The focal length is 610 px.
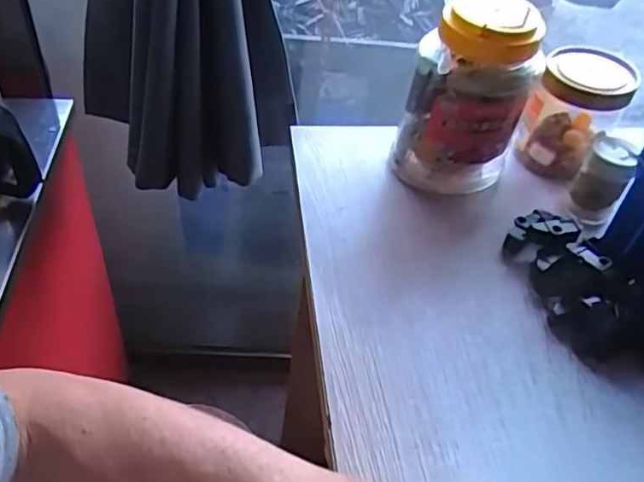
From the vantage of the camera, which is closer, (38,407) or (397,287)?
(38,407)

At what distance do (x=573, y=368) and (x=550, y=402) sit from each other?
39 mm

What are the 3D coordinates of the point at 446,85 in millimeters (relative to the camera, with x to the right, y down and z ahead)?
(107, -135, 551)

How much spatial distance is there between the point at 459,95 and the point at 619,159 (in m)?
0.161

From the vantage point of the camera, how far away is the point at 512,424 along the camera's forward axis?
452mm

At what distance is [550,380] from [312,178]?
301 millimetres

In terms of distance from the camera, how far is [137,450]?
0.334 m

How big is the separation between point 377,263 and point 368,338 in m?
0.088

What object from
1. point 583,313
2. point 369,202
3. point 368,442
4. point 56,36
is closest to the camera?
point 368,442

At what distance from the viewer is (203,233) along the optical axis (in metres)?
1.352

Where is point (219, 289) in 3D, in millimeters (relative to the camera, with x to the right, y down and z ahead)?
(-232, 111, 1360)

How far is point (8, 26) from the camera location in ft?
2.336

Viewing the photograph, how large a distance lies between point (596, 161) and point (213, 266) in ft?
3.006

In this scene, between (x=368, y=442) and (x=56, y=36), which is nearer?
(x=368, y=442)

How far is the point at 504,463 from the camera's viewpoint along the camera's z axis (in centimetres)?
42.7

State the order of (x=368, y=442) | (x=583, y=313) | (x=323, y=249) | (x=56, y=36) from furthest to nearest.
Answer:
(x=56, y=36) → (x=323, y=249) → (x=583, y=313) → (x=368, y=442)

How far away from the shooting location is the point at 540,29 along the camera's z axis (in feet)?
1.759

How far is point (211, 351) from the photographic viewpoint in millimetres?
1283

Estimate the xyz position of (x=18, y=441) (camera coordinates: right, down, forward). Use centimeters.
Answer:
(-16.5, 10.9, 31.3)

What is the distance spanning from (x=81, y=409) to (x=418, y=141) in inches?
16.20

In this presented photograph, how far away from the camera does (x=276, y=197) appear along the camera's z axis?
1194 millimetres

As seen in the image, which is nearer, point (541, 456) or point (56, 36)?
point (541, 456)

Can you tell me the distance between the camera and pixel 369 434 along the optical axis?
43.6cm
